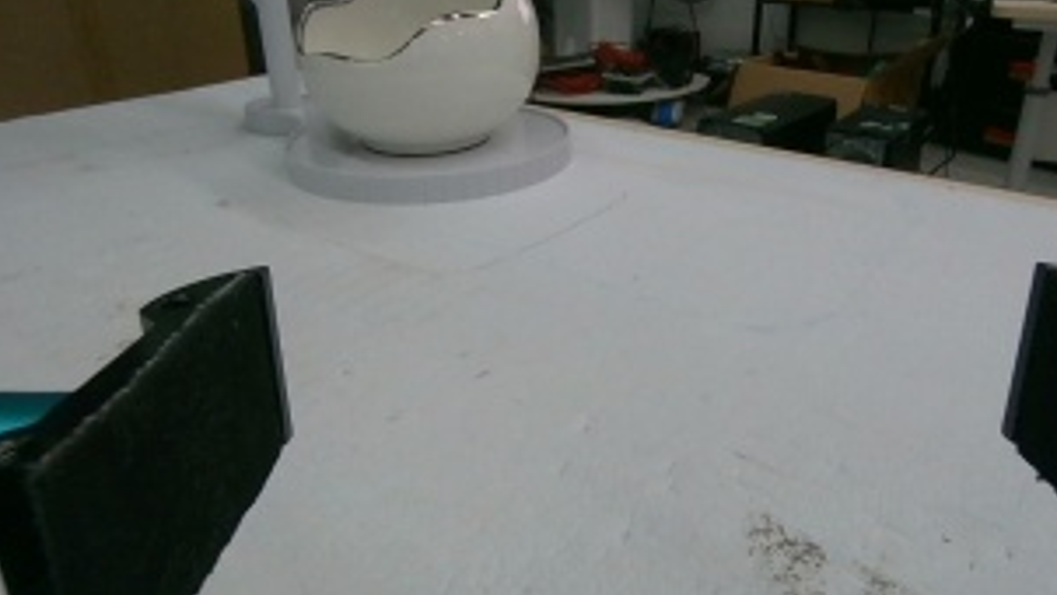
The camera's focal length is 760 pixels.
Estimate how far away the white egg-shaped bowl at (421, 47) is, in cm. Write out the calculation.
True span ≈ 12.3 cm
Edge pixels: (311, 98), (532, 20)
Apparent span = √((532 − 311)² + (98 − 20)²) = 234 px
Distance from the camera = focal length × true span ÷ apparent span = 760 × 12.3 ÷ 234 = 39.9 cm
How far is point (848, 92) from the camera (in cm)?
229.8
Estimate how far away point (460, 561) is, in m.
0.175
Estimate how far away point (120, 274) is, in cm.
31.8
